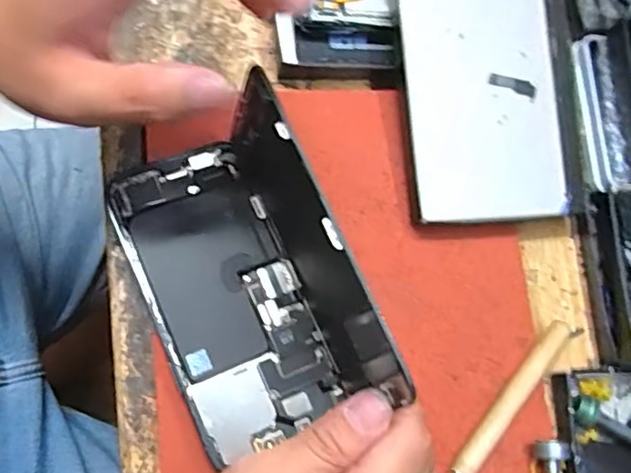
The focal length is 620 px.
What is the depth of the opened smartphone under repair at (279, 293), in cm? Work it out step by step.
Edges: (253, 68), (409, 404)
Real span ≈ 17.0 cm
Span in the image = √((409 − 253)² + (404 − 68)²) = 370 px
Distance from the camera = focal length × real span / span in the image = 620 × 17.0 / 370 = 28.5 cm
